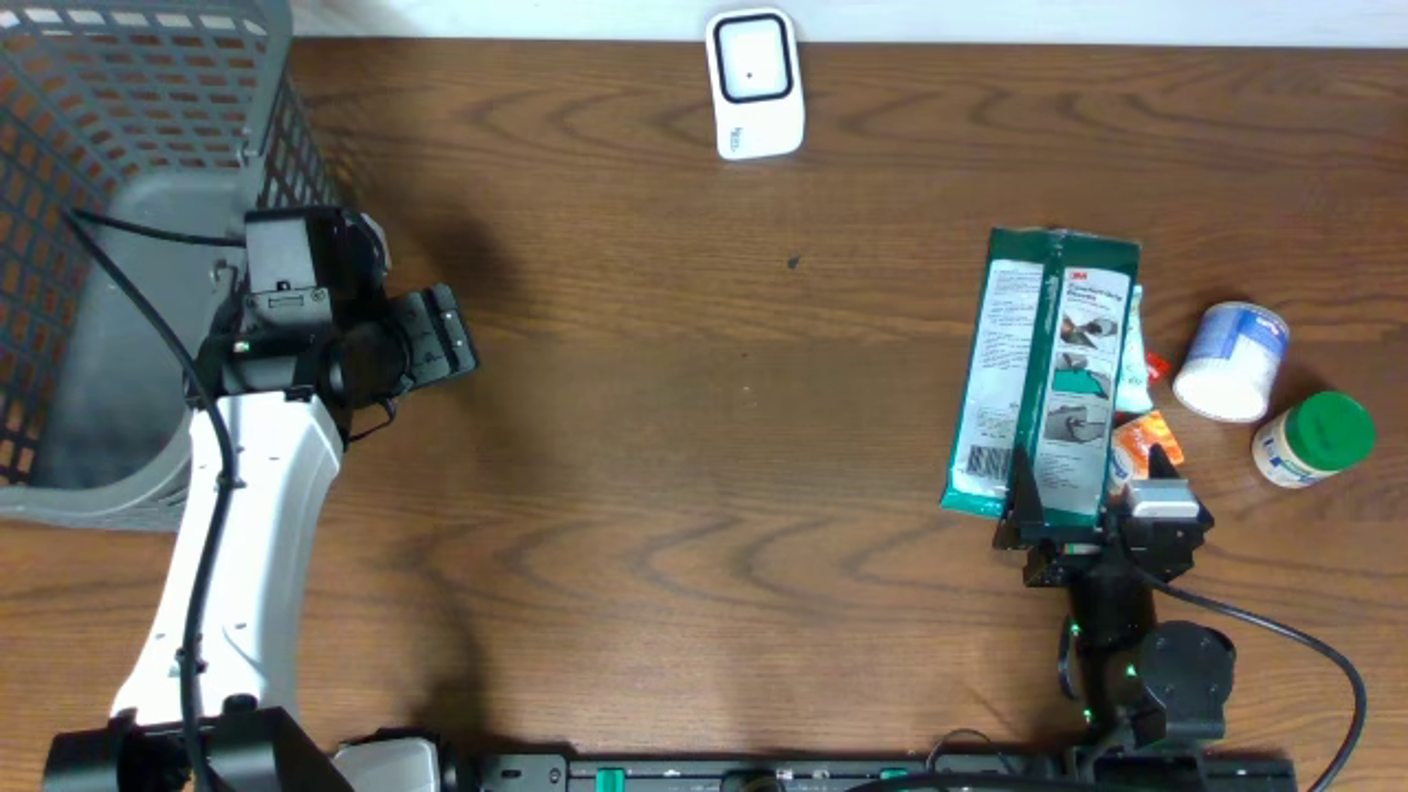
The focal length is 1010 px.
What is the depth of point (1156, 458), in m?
0.748
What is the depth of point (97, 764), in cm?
39.4
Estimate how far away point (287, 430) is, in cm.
50.9
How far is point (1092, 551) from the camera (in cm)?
69.4
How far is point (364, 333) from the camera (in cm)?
66.0
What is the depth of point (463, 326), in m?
0.737
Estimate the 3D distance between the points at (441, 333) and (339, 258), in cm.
12.5
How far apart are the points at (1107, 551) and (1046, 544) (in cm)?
4.1
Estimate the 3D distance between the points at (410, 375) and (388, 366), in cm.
4.4
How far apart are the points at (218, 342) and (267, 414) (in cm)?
7.0
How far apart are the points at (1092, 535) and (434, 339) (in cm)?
48.2
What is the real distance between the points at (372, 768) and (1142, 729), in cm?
46.6
